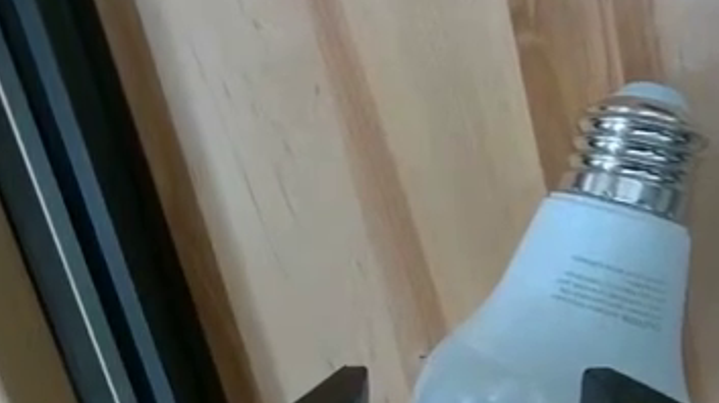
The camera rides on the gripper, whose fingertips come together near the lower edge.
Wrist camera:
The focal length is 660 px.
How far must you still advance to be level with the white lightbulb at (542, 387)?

0.7 centimetres

